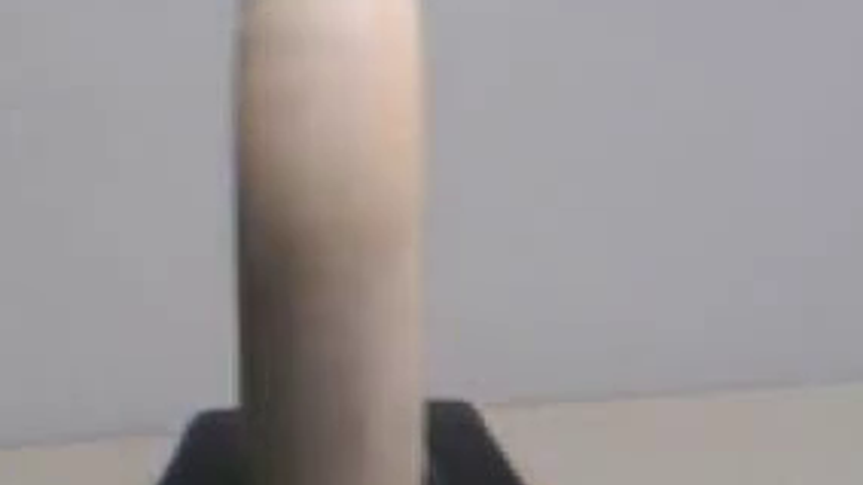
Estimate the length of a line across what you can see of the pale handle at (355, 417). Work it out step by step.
Physical size ~ 1.1 cm
Edges: (238, 418), (424, 417)
Size in the image = sqrt((424 - 238)**2 + (418 - 417)**2) = 186 px
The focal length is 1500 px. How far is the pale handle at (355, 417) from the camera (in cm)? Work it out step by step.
Distance from the camera = focal length * physical size / size in the image = 1500 * 1.1 / 186 = 8.9 cm
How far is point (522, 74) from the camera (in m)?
0.517
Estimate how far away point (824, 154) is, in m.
0.495
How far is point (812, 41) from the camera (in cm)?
48.2
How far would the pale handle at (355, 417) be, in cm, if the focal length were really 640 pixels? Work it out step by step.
Distance from the camera = focal length * physical size / size in the image = 640 * 1.1 / 186 = 3.8 cm
